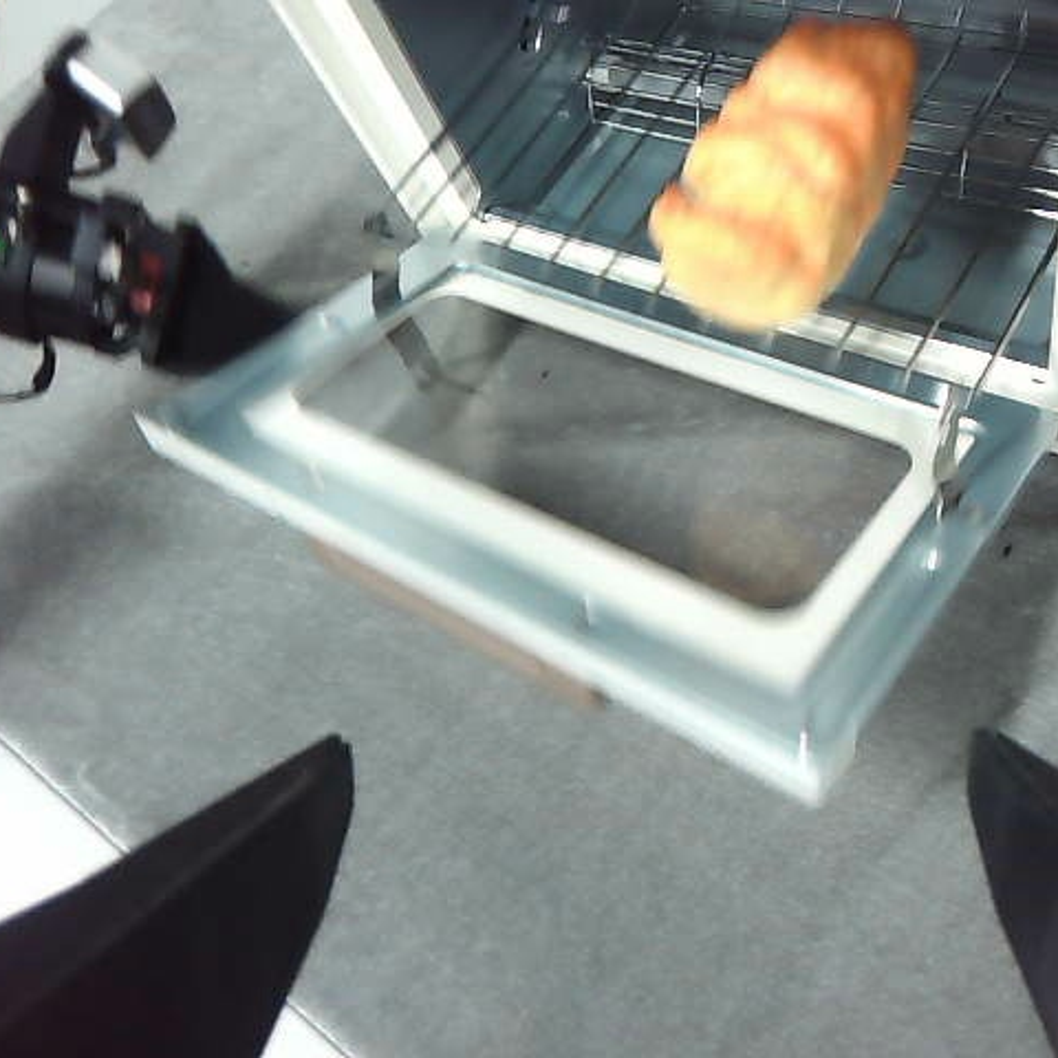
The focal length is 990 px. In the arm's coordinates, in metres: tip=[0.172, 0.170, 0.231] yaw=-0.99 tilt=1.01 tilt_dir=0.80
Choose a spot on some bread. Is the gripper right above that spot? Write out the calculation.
Bread: at (765, 219)
Going straight down, the gripper lands at: (891, 1025)
Gap right in the image: about 0.006 m (as if seen from straight overhead; perspective puts the point's pixel left of the landing spot)
Gap up in the image: about 0.196 m
Image right, in the arm's axes = (cos(yaw), sin(yaw)) = (cos(-0.99), sin(-0.99)) = (0.549, -0.836)
Image up, in the arm's axes = (-sin(yaw), cos(yaw)) = (0.836, 0.549)
Move = gap right * image right + gap up * image up = 0.006 * (0.549, -0.836) + 0.196 * (0.836, 0.549) = (0.167, 0.103) m
Target = tip + move = (0.172, 0.170) + (0.167, 0.103) = (0.339, 0.273) m
Distance to move = sqrt(0.167^2 + 0.103^2) = 0.196 m
Lined up (within 0.02 m)? 0.196 >= 0.02, so no
